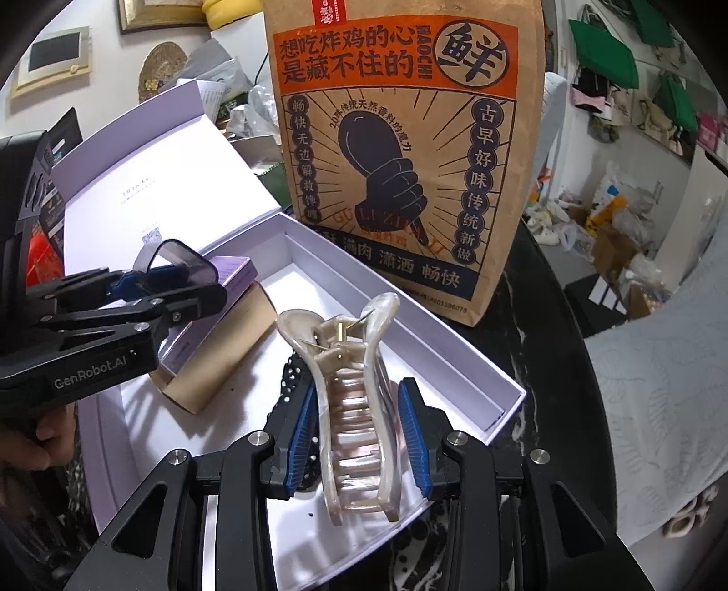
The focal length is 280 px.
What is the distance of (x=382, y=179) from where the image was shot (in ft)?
0.50

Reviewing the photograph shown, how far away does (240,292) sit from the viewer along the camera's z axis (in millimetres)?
166

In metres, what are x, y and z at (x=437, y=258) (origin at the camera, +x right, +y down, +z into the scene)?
(0.049, -0.032, 0.168)

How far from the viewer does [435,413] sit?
90 mm

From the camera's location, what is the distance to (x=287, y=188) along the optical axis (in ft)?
1.01

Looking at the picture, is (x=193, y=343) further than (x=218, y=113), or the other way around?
(x=218, y=113)

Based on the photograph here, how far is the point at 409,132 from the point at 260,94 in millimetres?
319

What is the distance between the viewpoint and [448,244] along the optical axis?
0.512ft

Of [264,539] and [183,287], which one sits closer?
[264,539]

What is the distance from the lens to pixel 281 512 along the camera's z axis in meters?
0.12

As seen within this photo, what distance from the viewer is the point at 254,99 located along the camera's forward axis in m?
0.29

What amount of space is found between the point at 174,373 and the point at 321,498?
10.8cm

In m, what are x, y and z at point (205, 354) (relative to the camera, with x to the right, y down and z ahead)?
(-0.094, 0.027, 0.153)

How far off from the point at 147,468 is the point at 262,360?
0.13 metres

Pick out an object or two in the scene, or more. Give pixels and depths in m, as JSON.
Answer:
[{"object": "kraft carton", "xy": [213, 358], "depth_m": 0.159}, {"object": "printed kraft paper bag", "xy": [401, 154], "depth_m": 0.135}]

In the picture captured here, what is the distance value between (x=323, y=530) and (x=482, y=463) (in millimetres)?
105

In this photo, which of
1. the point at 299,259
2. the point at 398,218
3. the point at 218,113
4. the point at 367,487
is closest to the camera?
the point at 367,487

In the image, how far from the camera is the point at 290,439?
0.250ft
